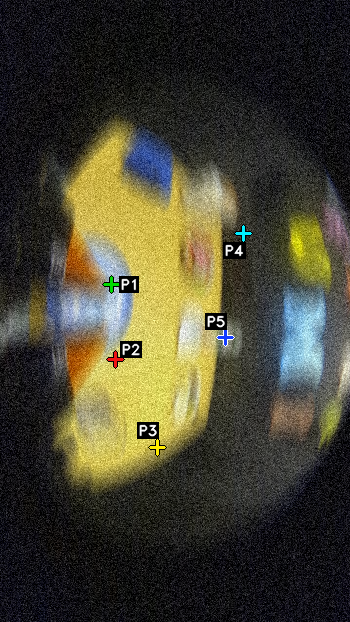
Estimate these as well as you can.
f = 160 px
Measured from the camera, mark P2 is 31.7 cm away.
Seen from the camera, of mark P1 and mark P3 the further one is mark P3.
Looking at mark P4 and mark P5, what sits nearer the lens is mark P5.
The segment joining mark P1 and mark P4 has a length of 74.1 cm.
